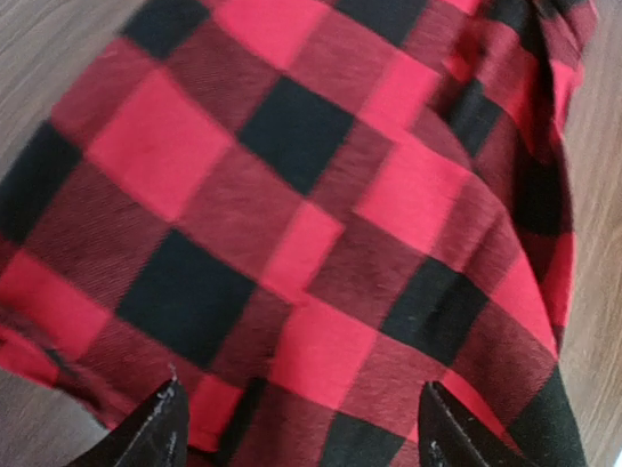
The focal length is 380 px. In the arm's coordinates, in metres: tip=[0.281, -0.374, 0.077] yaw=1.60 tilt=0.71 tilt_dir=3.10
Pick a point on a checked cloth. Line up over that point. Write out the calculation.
Checked cloth: pixel (312, 182)
Going straight down, the gripper lands at: (293, 371)
Offset right in the image ≈ 0.006 m
Offset up in the image ≈ 0.075 m
Image right, in the arm's axes = (cos(yaw), sin(yaw)) = (cos(1.60), sin(1.60)) = (-0.029, 1.000)
Image up, in the arm's axes = (-sin(yaw), cos(yaw)) = (-1.000, -0.029)
Move = offset right × image right + offset up × image up = 0.006 × (-0.029, 1.000) + 0.075 × (-1.000, -0.029) = (-0.075, 0.004) m
Target = tip + move = (0.281, -0.374) + (-0.075, 0.004) = (0.206, -0.370) m
Distance to move = √((-0.075)² + 0.004²) = 0.075 m
Lined up before the move (within 0.02 m)? 0.075 ≥ 0.02, so no
